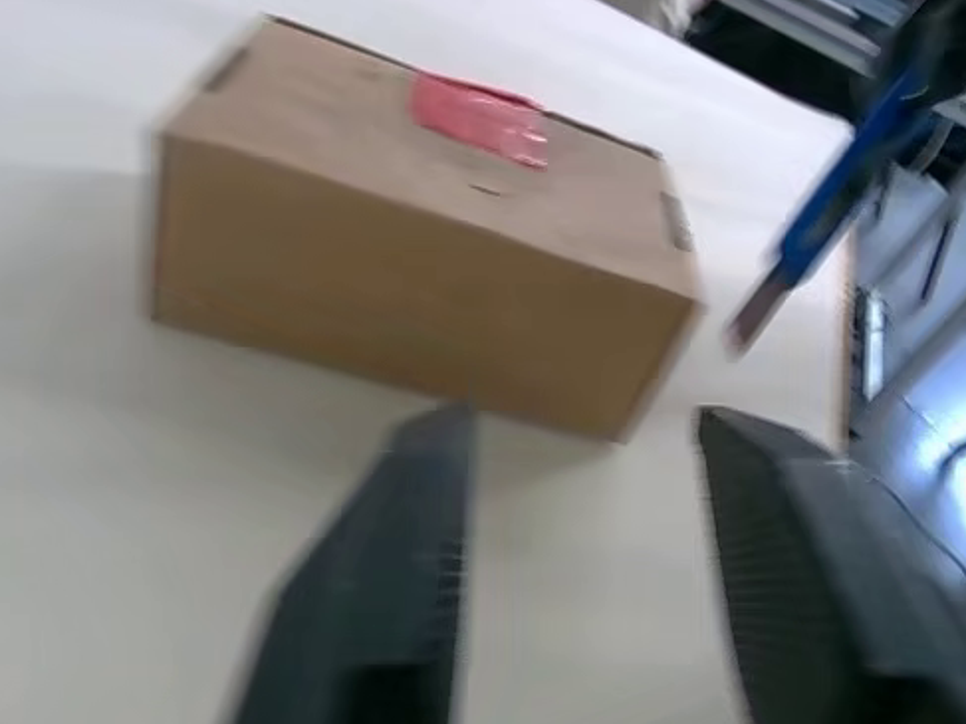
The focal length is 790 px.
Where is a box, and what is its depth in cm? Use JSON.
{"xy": [336, 235], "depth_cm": 19.3}
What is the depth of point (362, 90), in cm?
22.9
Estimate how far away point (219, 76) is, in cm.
20.6
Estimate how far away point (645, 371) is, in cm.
21.9
